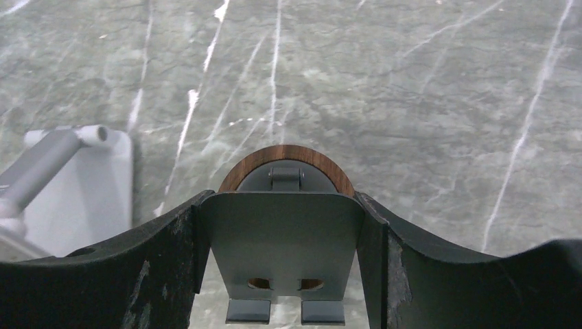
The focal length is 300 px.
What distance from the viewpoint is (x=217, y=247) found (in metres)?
0.140

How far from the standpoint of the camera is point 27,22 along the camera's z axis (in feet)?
0.752

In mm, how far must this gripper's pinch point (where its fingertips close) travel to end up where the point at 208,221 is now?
39

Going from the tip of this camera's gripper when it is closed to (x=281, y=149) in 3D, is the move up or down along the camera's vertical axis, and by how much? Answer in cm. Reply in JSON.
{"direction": "up", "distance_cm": 2.8}

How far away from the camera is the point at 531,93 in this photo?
0.717 feet

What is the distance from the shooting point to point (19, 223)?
5.01 inches

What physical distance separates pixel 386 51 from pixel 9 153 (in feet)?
0.918

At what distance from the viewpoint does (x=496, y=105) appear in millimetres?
216

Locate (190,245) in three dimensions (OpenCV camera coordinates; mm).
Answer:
(-40, 31, 112)

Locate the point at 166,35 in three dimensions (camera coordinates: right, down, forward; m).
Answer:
(-0.100, -0.098, 0.227)

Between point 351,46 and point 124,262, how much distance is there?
0.687 ft

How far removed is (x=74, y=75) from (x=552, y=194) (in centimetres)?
35.2

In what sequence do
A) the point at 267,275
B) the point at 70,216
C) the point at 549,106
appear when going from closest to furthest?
the point at 267,275 < the point at 70,216 < the point at 549,106

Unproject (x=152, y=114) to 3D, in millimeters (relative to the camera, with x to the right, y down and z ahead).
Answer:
(-104, -35, 213)

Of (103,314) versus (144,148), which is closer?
(103,314)

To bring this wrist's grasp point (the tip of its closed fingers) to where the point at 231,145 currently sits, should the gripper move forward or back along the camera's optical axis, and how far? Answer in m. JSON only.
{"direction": "forward", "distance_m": 0.058}

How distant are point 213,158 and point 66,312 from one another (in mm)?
153

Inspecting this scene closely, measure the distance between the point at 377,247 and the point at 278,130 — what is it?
12.5cm

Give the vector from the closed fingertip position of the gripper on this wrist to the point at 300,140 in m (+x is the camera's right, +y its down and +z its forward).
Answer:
(0.009, -0.034, 0.059)

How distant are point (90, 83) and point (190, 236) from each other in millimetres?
177

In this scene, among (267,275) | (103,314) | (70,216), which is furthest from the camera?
(70,216)

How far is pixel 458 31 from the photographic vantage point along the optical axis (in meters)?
0.230

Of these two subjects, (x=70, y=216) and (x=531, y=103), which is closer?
(x=70, y=216)

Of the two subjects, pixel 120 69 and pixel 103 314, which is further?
pixel 120 69

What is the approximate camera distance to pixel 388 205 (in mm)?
199

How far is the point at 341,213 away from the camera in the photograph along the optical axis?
0.391ft

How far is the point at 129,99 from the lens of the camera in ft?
0.706
